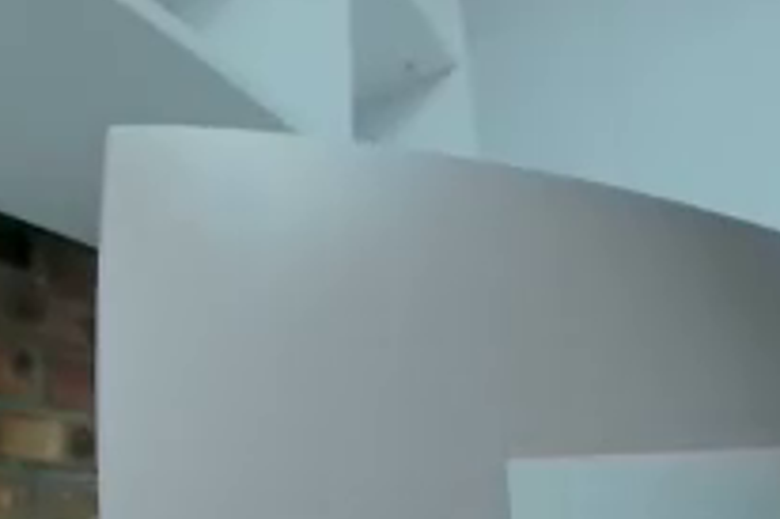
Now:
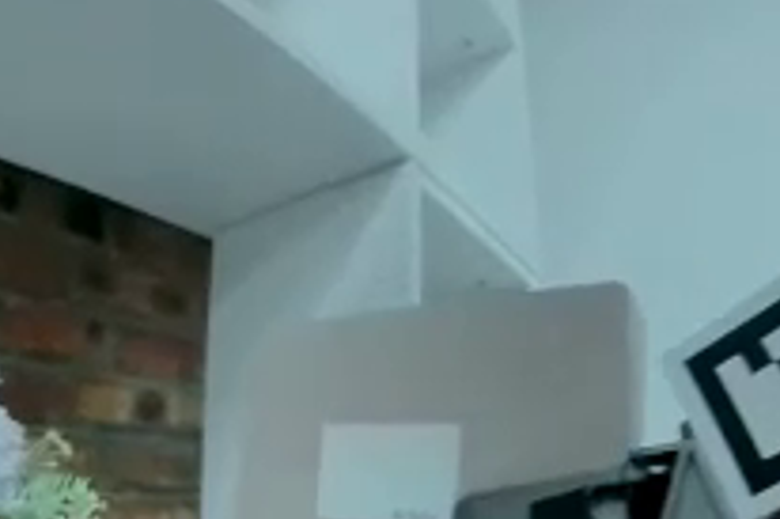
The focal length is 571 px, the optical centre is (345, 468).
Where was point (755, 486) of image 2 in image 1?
moved
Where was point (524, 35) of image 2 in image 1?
[469, 57]
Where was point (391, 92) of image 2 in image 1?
[327, 111]
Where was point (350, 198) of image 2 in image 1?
hidden
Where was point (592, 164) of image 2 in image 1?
hidden
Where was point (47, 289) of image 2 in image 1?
out of view
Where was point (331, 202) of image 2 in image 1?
hidden
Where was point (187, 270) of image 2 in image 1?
hidden
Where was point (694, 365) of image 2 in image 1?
moved
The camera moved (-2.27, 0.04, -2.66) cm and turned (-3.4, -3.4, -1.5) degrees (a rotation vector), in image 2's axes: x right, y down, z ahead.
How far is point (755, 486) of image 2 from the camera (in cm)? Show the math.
Same point in image 1: it moved, so can't triangulate
Depth ≈ 15.0 cm
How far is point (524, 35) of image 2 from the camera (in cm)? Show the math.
Same point in image 1: (469, 57)
Lens distortion: too large to triangulate
Depth ≈ 64.6 cm
